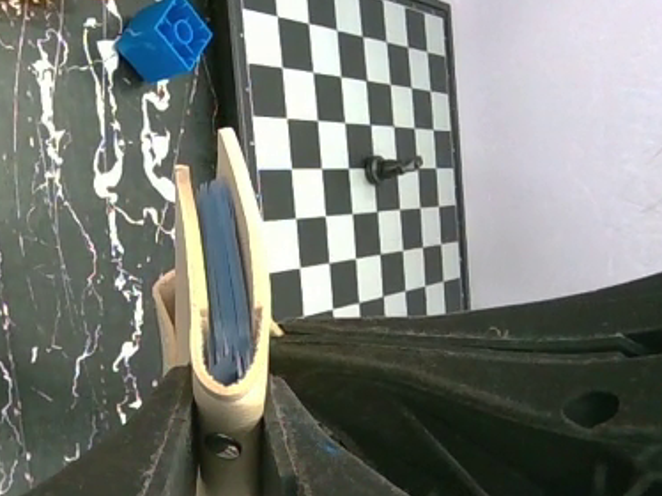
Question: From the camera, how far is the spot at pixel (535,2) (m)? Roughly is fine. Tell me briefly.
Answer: 0.71 m or so.

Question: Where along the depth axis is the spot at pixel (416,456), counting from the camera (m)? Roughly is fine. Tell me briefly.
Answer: About 0.16 m.

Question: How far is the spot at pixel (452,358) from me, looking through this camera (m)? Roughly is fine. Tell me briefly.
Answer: Roughly 0.15 m from the viewpoint.

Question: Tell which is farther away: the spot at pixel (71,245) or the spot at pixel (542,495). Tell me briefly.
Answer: The spot at pixel (71,245) lies farther out.

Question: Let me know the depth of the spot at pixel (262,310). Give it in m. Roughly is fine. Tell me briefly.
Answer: It's 0.12 m away.

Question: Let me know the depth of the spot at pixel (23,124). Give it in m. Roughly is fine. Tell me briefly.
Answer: The spot at pixel (23,124) sits about 0.36 m away.

